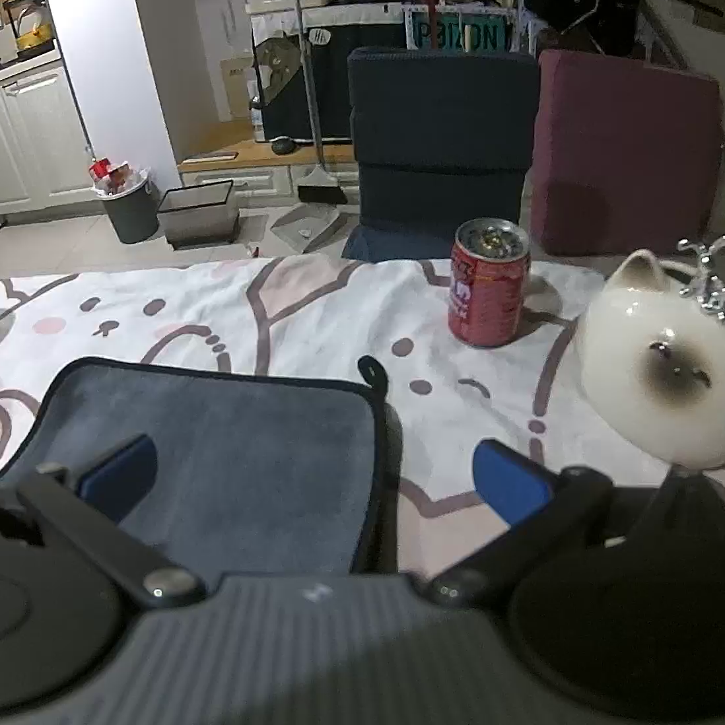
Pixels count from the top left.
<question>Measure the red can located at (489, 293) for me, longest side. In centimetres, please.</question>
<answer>Approximately 10.7 cm</answer>
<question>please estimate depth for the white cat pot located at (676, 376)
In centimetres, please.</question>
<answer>Approximately 25.4 cm</answer>
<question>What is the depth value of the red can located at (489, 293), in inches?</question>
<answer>Approximately 14.0 in</answer>
